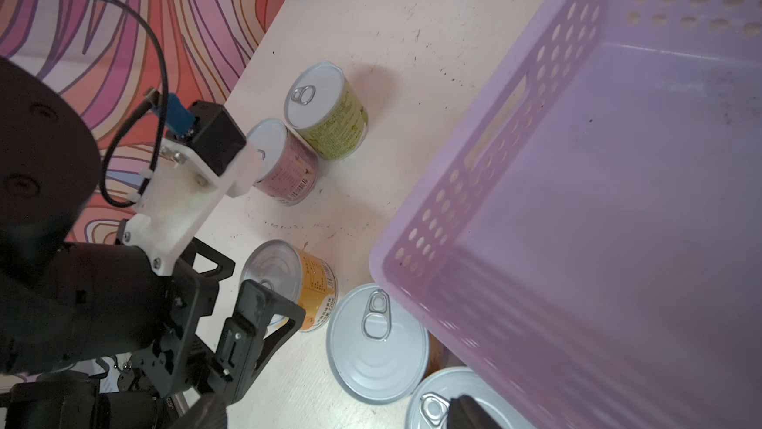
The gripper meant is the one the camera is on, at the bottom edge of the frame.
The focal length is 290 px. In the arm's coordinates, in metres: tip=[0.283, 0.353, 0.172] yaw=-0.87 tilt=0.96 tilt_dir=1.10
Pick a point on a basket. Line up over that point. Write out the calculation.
Basket: at (574, 245)
Going straight down, the gripper lands at: (426, 395)
Error right in the image: about 0.104 m
Error up in the image: about 0.094 m
Image right, in the arm's axes = (cos(yaw), sin(yaw)) = (cos(-0.87), sin(-0.87)) = (0.645, -0.764)
Image up, in the arm's axes = (-sin(yaw), cos(yaw)) = (0.764, 0.645)
Move = error right * image right + error up * image up = 0.104 * (0.645, -0.764) + 0.094 * (0.764, 0.645) = (0.139, -0.019) m
Target = tip + move = (0.283, 0.353) + (0.139, -0.019) = (0.422, 0.334) m
Distance to move = sqrt(0.139^2 + (-0.019)^2) = 0.140 m
Lined up already (within 0.02 m)? 0.140 >= 0.02, so no
